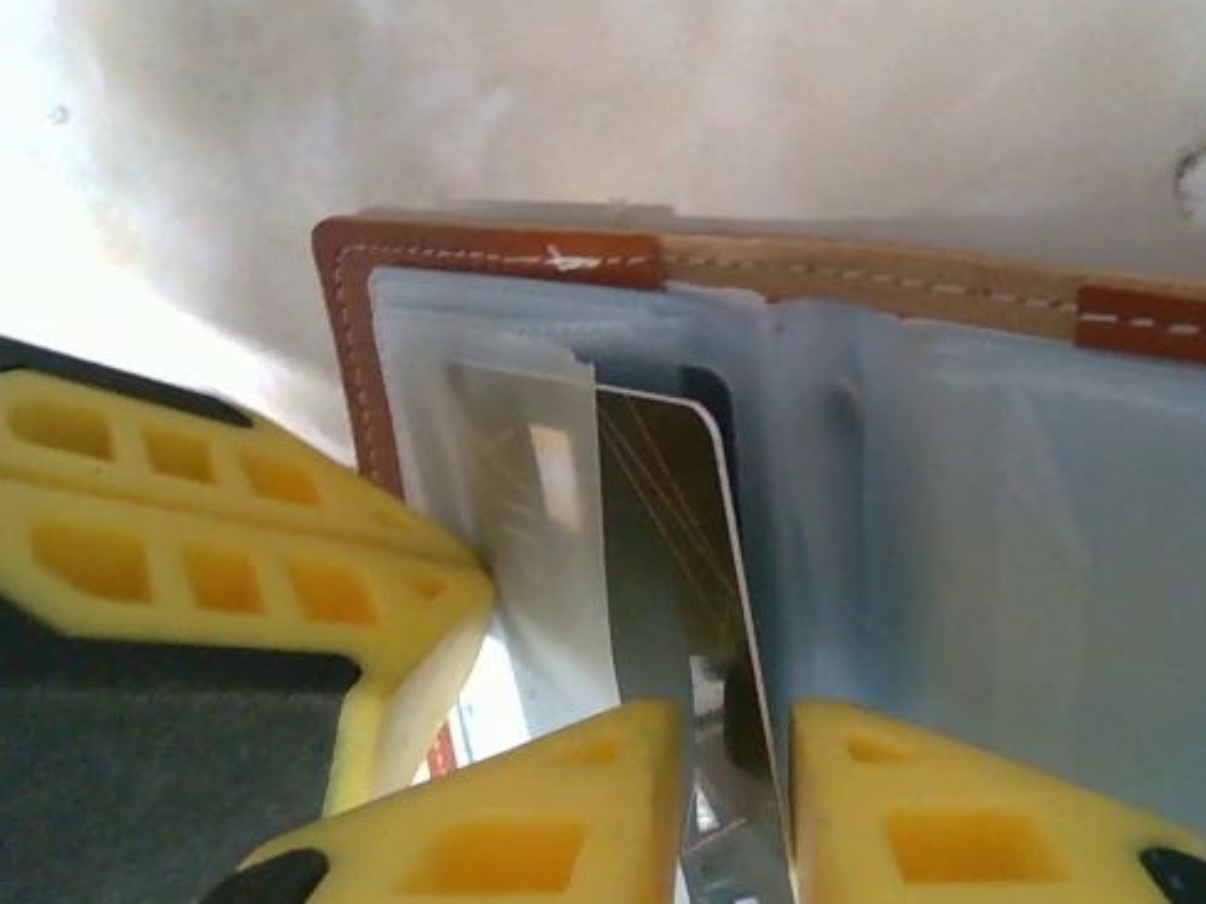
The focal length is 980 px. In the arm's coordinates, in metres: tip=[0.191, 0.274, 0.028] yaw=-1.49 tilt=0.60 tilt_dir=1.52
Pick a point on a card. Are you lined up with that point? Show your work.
Card: at (683, 519)
Going straight down, the gripper lands at: (761, 718)
Offset right in the picture ≈ -0.010 m
Offset up in the picture ≈ 0.019 m
Picture right, in the arm's axes = (cos(yaw), sin(yaw)) = (cos(-1.49), sin(-1.49)) = (0.081, -0.997)
Picture up, in the arm's axes = (-sin(yaw), cos(yaw)) = (0.997, 0.081)
Move = offset right · picture right + offset up · picture up = -0.010 · (0.081, -0.997) + 0.019 · (0.997, 0.081) = (0.018, 0.012) m
New position = tip + move = (0.191, 0.274) + (0.018, 0.012) = (0.209, 0.286) m
Length of the move = √(0.018² + 0.012²) = 0.022 m
Lined up (within 0.02 m)? 0.022 ≥ 0.02, so no
